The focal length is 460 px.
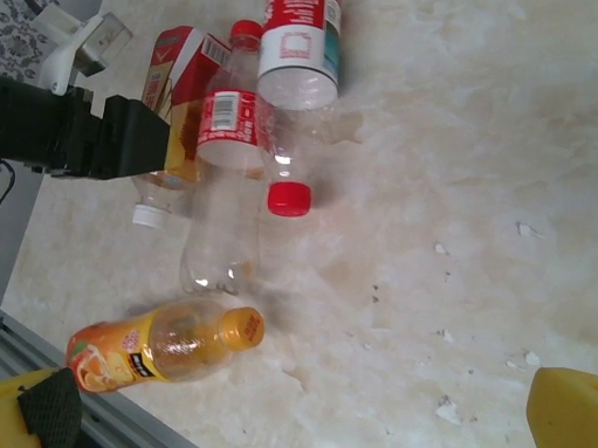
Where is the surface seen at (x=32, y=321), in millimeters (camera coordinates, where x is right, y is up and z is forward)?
(-343, -125, 590)

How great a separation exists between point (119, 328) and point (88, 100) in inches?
7.28

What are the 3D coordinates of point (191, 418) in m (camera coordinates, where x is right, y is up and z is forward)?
(-0.090, -0.163, 0.387)

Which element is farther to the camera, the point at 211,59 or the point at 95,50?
the point at 211,59

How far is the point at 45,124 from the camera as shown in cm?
31.6

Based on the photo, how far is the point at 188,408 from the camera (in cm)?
39.2

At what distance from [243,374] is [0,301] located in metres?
0.545

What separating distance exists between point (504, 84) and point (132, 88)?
45.6cm

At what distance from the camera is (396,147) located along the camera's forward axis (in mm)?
332

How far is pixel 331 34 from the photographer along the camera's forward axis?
345 mm

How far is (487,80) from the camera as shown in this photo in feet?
0.993

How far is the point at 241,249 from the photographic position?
395 mm

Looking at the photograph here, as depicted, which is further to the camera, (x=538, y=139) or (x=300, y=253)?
(x=300, y=253)

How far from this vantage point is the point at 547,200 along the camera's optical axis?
264mm

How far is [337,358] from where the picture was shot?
320 mm

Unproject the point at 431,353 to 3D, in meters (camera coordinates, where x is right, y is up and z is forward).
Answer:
(0.081, -0.080, 0.283)

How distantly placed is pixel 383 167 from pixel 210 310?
16.7cm

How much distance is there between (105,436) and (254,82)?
36.6 centimetres

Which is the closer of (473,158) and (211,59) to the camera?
(473,158)

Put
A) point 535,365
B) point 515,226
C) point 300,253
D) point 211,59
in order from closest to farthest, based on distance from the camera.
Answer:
1. point 535,365
2. point 515,226
3. point 300,253
4. point 211,59

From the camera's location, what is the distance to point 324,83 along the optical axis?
0.346m

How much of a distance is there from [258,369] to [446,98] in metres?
0.244

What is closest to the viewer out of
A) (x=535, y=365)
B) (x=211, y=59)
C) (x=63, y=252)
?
(x=535, y=365)
